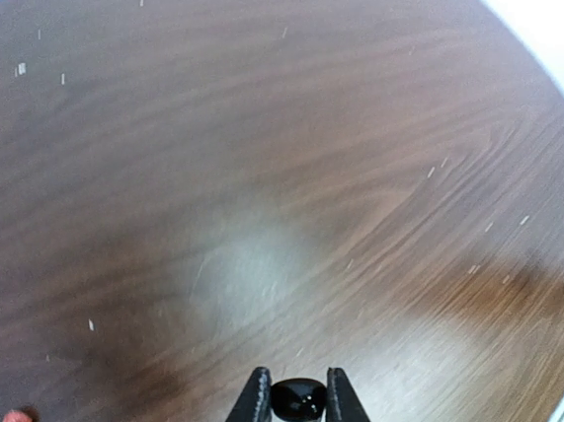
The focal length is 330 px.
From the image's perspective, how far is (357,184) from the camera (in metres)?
0.243

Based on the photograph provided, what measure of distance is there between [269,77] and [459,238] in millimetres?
209

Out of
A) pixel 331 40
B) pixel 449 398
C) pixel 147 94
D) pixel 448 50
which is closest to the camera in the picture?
pixel 449 398

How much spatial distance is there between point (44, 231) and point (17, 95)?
13.5cm

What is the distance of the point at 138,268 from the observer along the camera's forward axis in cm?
18.9

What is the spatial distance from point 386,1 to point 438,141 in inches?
8.89

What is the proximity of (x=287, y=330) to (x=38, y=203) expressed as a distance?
0.189 meters

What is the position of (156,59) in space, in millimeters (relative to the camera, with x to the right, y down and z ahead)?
(-107, -128, 249)

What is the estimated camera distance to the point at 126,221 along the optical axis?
7.80 inches

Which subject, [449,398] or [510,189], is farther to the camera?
[510,189]

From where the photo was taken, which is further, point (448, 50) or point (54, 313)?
point (448, 50)

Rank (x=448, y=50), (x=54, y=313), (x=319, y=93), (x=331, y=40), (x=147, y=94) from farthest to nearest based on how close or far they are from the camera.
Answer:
1. (x=448, y=50)
2. (x=331, y=40)
3. (x=319, y=93)
4. (x=147, y=94)
5. (x=54, y=313)

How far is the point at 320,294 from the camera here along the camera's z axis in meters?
0.208

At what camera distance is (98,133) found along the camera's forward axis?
0.704 feet

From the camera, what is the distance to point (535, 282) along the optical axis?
25.0cm

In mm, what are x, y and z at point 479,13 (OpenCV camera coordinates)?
(339, -345, 434)

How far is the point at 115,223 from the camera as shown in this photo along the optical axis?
7.70 inches

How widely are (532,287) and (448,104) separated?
205 mm

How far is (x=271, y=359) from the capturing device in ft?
0.611

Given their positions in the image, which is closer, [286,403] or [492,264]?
[286,403]

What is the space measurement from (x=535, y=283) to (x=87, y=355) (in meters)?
0.371

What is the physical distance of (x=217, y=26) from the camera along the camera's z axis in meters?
0.277

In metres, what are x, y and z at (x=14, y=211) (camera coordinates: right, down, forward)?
(-0.188, 0.000, 0.181)
